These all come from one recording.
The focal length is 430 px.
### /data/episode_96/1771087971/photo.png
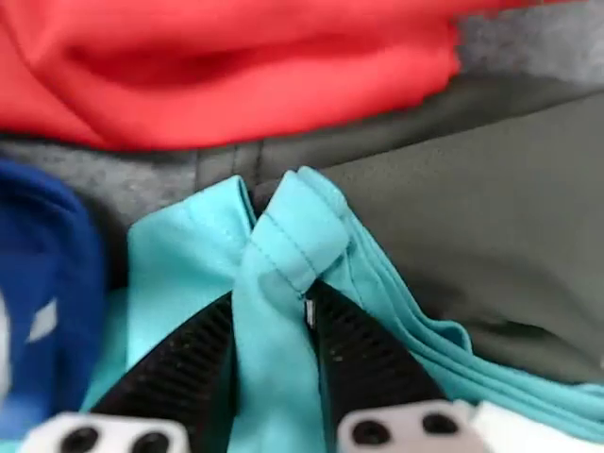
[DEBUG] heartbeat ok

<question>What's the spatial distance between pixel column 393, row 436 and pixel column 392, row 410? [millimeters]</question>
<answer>5 mm</answer>
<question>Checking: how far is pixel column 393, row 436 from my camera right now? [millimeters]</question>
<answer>71 mm</answer>
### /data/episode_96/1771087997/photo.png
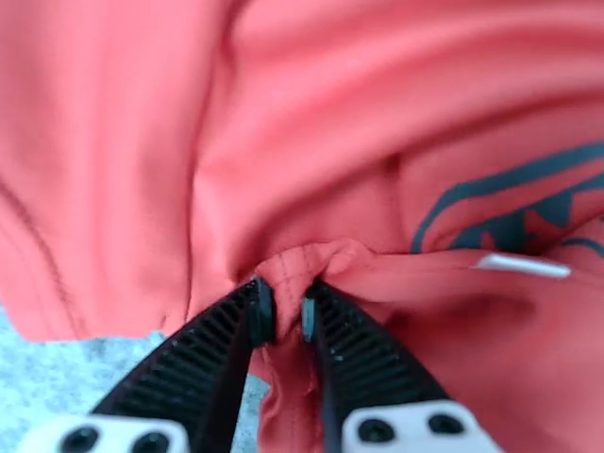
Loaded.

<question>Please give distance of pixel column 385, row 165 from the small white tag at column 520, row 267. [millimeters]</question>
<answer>46 mm</answer>
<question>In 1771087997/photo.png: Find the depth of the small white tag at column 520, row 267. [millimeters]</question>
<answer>115 mm</answer>
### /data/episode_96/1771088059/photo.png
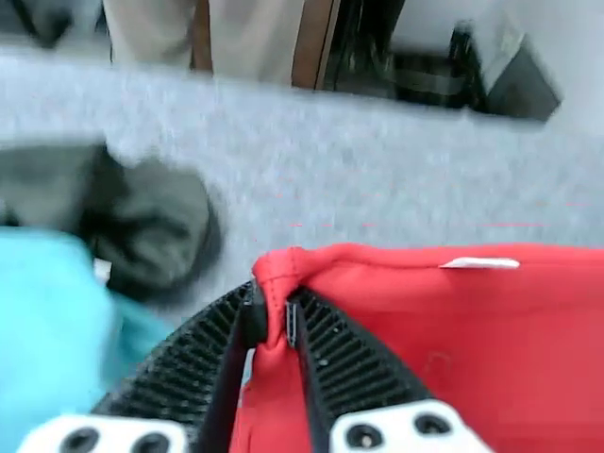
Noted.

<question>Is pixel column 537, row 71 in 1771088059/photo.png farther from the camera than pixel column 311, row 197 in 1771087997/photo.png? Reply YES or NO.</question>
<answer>YES</answer>
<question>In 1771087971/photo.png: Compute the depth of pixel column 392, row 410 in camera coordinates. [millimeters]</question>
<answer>75 mm</answer>
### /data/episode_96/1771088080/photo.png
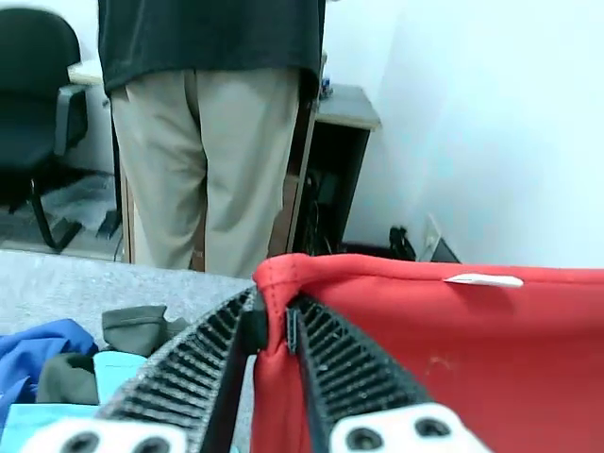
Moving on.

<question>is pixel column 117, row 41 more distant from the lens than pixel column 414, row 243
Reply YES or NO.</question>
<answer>NO</answer>
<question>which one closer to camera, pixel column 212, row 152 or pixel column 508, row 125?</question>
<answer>pixel column 212, row 152</answer>
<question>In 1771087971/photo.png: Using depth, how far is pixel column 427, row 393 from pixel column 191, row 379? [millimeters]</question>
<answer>48 mm</answer>
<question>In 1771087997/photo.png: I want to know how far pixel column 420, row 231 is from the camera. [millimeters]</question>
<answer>117 mm</answer>
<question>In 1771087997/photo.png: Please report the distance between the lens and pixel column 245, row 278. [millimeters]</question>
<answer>122 mm</answer>
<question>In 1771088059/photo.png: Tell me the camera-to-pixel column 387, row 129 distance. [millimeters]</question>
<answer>367 mm</answer>
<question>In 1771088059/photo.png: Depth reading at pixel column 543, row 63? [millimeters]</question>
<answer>861 mm</answer>
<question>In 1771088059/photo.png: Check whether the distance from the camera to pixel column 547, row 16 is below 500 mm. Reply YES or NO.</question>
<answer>NO</answer>
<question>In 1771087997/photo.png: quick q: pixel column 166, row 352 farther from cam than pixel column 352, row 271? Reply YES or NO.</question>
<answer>NO</answer>
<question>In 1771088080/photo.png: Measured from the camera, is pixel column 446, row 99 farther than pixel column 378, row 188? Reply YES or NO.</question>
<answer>NO</answer>
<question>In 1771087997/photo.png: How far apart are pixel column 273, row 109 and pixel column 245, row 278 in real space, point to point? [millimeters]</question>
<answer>48 mm</answer>
